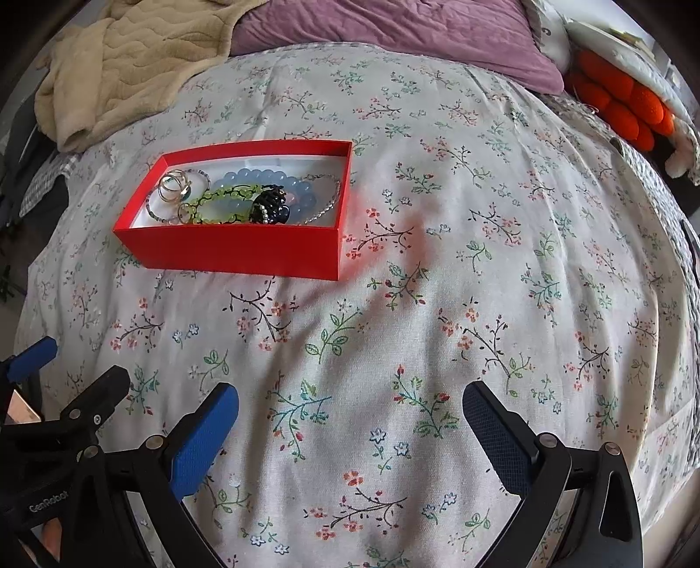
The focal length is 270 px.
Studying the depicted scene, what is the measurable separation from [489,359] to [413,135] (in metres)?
0.25

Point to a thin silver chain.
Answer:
(330, 201)

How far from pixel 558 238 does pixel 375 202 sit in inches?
7.67

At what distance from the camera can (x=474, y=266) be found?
190 mm

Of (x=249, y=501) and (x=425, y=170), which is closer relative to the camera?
(x=249, y=501)

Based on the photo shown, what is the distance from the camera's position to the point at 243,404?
0.16 metres

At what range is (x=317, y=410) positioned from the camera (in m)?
0.16

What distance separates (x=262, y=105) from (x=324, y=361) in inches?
13.43

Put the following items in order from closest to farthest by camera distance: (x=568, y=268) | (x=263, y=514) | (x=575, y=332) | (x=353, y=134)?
1. (x=263, y=514)
2. (x=575, y=332)
3. (x=568, y=268)
4. (x=353, y=134)

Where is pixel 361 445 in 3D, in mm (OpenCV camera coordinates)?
(6, 83, 146)

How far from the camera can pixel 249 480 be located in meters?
0.13

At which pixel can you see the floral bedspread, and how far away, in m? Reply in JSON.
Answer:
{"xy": [438, 306], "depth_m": 0.179}

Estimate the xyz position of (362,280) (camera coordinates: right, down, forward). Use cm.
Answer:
(0.8, -1.9, 18.9)

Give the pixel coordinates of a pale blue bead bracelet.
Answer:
[263, 179]

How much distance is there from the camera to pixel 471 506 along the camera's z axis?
12.4 cm

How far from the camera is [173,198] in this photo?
0.17 meters

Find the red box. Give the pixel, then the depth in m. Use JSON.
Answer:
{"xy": [245, 254], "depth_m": 0.169}

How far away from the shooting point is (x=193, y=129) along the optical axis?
0.28 meters

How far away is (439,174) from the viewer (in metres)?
0.23

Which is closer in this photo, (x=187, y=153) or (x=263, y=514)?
(x=263, y=514)

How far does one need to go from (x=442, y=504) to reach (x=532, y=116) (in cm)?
49.8
